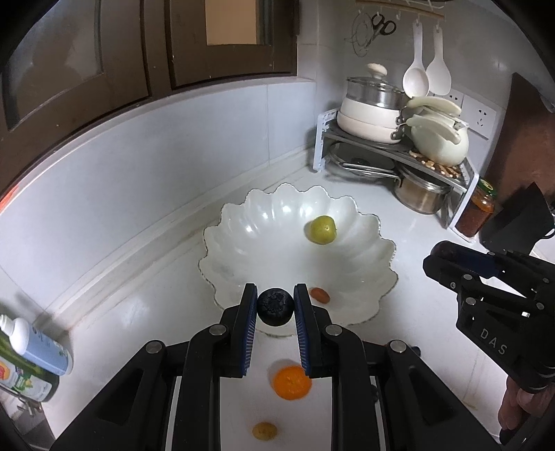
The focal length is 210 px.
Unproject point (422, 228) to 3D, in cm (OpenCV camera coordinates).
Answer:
(34.3, -1.6, 41.1)

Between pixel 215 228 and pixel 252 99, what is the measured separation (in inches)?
10.26

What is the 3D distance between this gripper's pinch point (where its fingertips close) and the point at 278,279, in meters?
0.19

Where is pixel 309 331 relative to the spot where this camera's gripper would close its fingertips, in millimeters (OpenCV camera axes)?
(13, 2, -55)

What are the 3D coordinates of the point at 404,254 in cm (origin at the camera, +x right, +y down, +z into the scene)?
(25.2, 3.7, 35.9)

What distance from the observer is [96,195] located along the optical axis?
22.6cm

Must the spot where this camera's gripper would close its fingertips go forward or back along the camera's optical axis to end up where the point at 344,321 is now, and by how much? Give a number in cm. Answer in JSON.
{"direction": "forward", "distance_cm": 10.1}

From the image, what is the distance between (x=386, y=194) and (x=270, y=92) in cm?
37.8

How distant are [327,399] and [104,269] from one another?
0.39m

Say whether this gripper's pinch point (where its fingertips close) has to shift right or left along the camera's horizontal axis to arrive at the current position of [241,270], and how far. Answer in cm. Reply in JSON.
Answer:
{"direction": "left", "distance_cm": 5.2}

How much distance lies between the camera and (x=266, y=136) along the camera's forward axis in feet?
1.43

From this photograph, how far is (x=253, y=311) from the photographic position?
0.314 feet

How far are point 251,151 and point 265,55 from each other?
253 millimetres

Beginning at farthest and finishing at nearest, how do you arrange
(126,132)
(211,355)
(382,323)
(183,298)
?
(183,298) → (382,323) → (126,132) → (211,355)

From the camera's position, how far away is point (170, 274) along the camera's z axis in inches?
13.13

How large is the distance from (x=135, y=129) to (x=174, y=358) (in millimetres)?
303

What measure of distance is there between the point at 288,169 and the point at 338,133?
0.524 feet

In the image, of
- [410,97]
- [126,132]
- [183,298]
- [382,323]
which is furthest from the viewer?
[410,97]

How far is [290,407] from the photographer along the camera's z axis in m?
0.20

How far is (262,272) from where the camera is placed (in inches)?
12.99

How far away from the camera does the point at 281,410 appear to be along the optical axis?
19.2 centimetres

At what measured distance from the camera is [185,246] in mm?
378

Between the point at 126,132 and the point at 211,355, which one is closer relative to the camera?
the point at 211,355

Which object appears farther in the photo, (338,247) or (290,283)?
(338,247)

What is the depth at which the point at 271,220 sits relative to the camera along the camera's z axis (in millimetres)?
383

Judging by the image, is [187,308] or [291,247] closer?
[187,308]

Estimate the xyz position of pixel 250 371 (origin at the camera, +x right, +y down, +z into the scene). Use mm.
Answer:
(-31, 173, 230)
